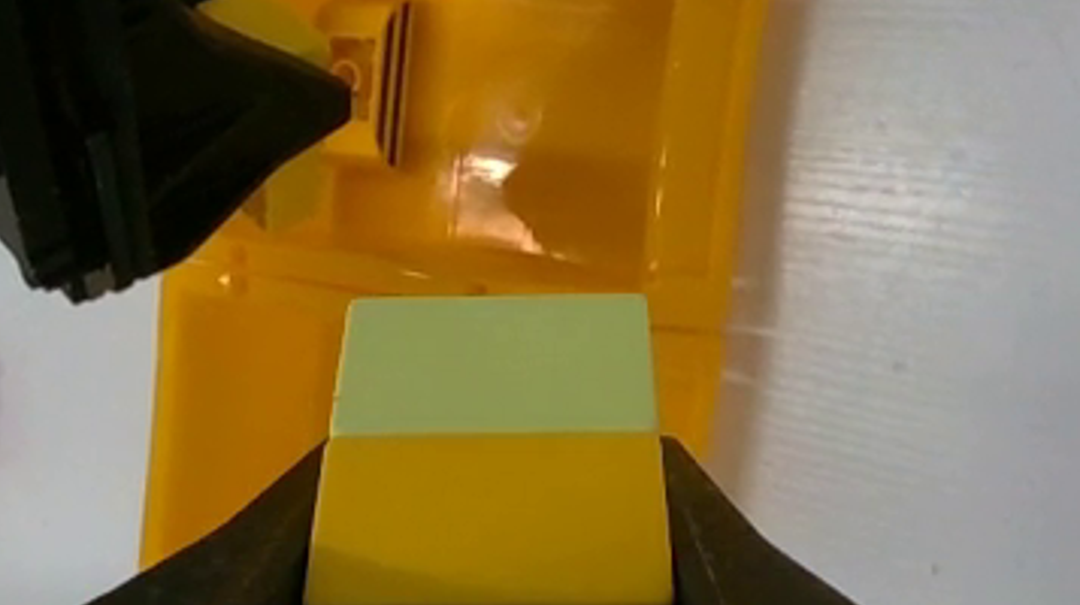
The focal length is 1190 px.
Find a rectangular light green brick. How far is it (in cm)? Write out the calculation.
Position in the image: (437, 364)
Edges: (339, 368), (650, 362)
Apparent size = √((650 − 339)² + (368 − 362)²) = 311 px
Real size ≈ 3.2 cm
Distance = focal length × real size ÷ apparent size = 1190 × 3.2 ÷ 311 = 12.2 cm
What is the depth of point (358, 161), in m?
0.433
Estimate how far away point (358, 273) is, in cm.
35.8
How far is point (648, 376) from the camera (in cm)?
12.1
